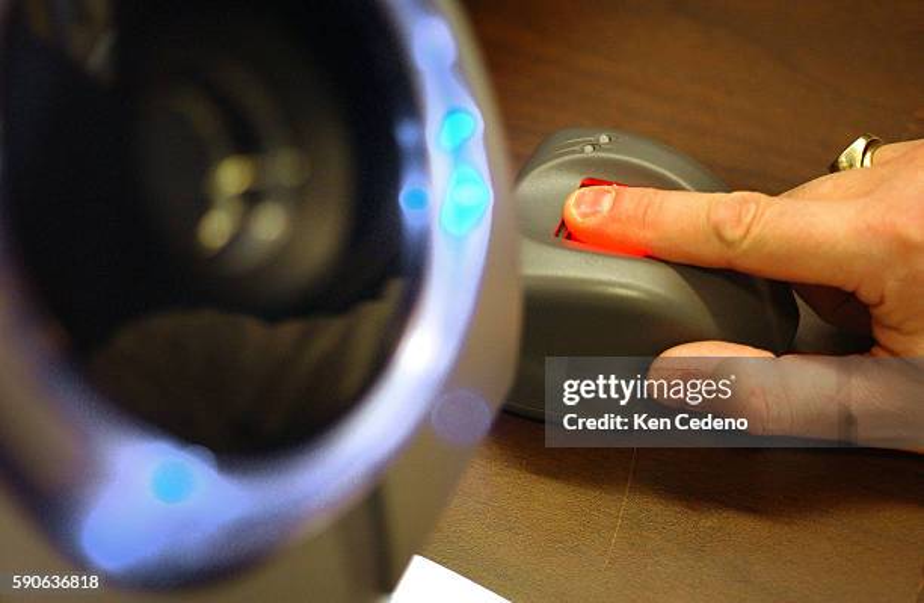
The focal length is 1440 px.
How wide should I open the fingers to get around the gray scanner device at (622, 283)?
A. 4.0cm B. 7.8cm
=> B
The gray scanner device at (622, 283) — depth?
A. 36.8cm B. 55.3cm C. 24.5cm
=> A
